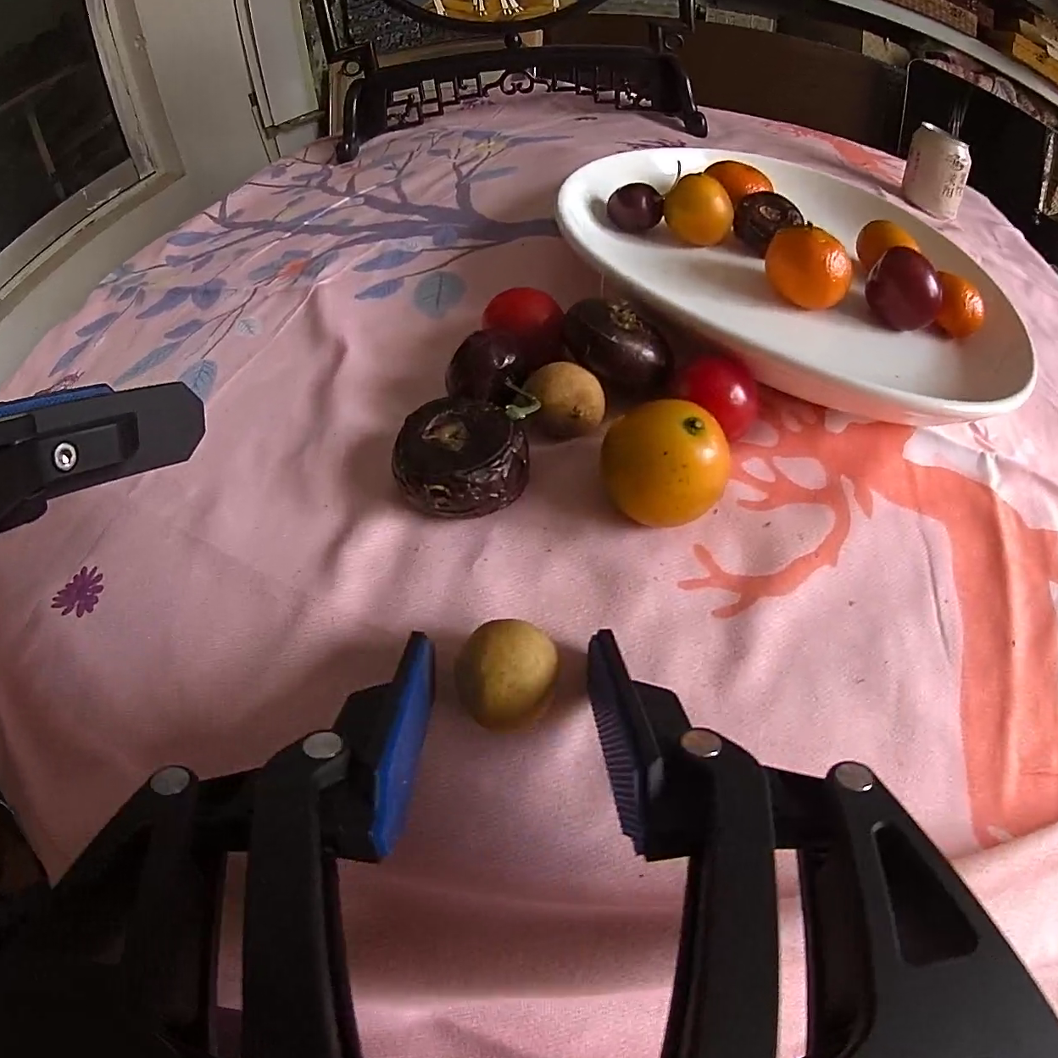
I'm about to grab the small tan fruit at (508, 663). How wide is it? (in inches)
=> 0.9 in
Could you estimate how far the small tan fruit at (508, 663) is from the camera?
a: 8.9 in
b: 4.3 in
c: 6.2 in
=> b
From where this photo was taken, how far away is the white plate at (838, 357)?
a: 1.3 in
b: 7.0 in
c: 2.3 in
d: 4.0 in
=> b
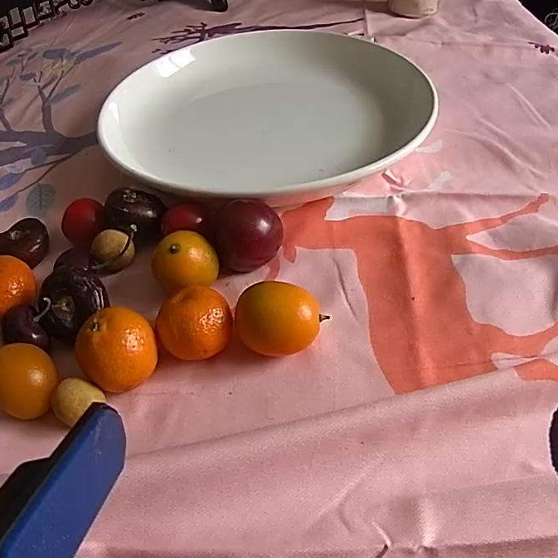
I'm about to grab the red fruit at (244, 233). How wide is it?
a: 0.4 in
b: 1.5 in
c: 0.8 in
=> b
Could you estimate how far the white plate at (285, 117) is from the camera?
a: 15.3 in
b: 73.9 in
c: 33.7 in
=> a
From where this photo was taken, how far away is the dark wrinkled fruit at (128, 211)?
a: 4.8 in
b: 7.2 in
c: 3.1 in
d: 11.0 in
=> d
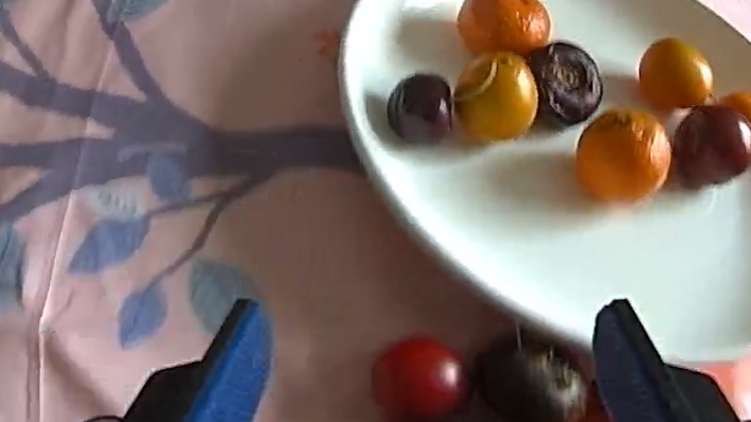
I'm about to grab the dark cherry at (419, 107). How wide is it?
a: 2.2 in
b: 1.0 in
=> b
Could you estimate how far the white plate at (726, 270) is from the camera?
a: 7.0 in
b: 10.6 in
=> b
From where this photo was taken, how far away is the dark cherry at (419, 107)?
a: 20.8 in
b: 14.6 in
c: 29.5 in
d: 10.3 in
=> d
